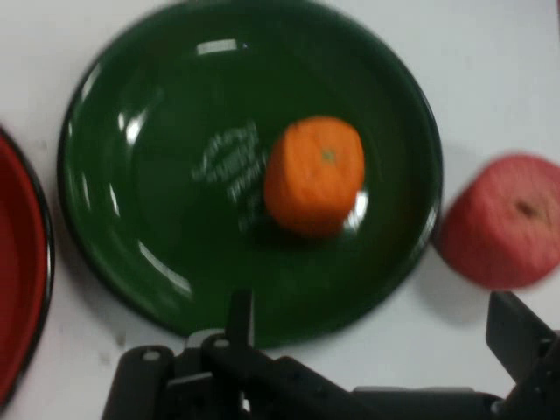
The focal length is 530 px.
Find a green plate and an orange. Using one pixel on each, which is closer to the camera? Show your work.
Green plate: at (149, 175), depth: about 32.4 cm
Orange: at (314, 175), depth: about 29.4 cm
Depths: 29.4 < 32.4
Closer to the camera: orange
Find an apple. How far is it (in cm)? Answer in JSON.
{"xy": [503, 222], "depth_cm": 28.6}
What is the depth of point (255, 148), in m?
0.336
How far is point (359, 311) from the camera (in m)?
0.296
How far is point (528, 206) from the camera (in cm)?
28.8
